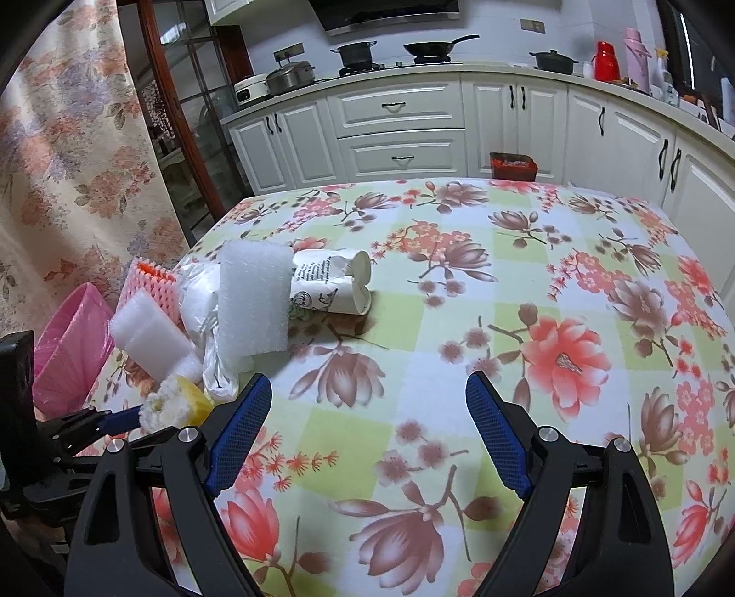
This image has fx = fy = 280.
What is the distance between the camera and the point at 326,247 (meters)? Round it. 0.3
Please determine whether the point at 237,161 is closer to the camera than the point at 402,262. No.
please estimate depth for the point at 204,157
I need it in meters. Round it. 1.6
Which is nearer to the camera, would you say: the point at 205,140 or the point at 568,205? point at 568,205
